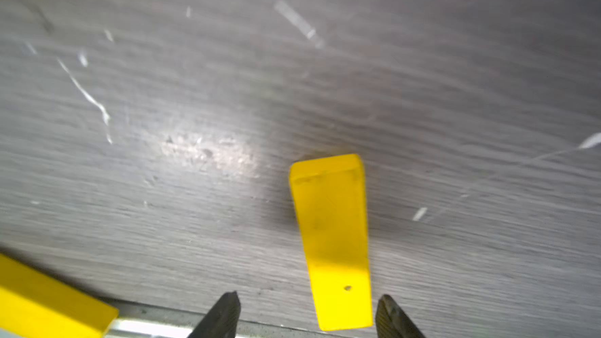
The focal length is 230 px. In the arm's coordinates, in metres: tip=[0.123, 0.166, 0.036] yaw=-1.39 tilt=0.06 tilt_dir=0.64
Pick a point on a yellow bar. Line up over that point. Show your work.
Yellow bar: pixel (331, 238)
Going straight down, the gripper lands at: (319, 278)
Offset right in the picture ≈ 0.005 m
Offset up in the picture ≈ 0.022 m
Picture right, in the arm's axes = (cos(yaw), sin(yaw)) = (cos(-1.39), sin(-1.39)) = (0.180, -0.984)
Picture up, in the arm's axes = (-sin(yaw), cos(yaw)) = (0.984, 0.180)
Move = offset right × picture right + offset up × picture up = 0.005 × (0.180, -0.984) + 0.022 × (0.984, 0.180) = (0.023, -0.001) m
New position = tip + move = (0.123, 0.166) + (0.023, -0.001) = (0.146, 0.165) m
Distance to move = √(0.023² + (-0.001)²) = 0.023 m
Already lined up (within 0.02 m)? 0.023 ≥ 0.02, so no
